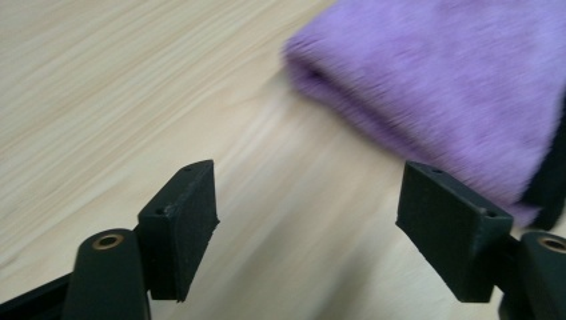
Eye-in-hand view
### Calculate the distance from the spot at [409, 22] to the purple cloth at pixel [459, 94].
0.051 metres

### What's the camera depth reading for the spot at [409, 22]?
0.161 metres

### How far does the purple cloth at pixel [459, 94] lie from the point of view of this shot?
0.143 metres

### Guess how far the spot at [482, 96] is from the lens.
0.143 metres

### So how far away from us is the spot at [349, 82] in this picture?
0.145 metres

